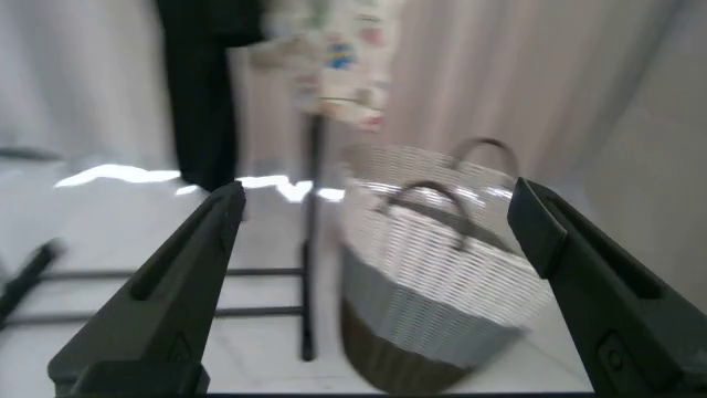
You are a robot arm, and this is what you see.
How far does pixel [539, 136] lie from the point of view of this shot? I need it in inches. Just the number.
Answer:
62
Pixel [37, 245]: less than 30 inches from camera? Answer yes or no.
Answer:
no
Estimate the distance that separates pixel [382, 70] and pixel [588, 187]. I need it in inches. Just the number.
Answer:
45
In terms of distance from the camera, by what margin does pixel [636, 155] exceed pixel [304, 96]? I need it in inches. Just the number.
Answer:
18
Seen from the camera, which is farther off, pixel [588, 187] or pixel [382, 70]?
Answer:
pixel [588, 187]
Distance from pixel [304, 96] to pixel [249, 252]? I need it in inches. Just the number.
Answer:
25
Give the depth of pixel [249, 252] relative to the camera. I need it in inches. Just the number.
Answer:
46
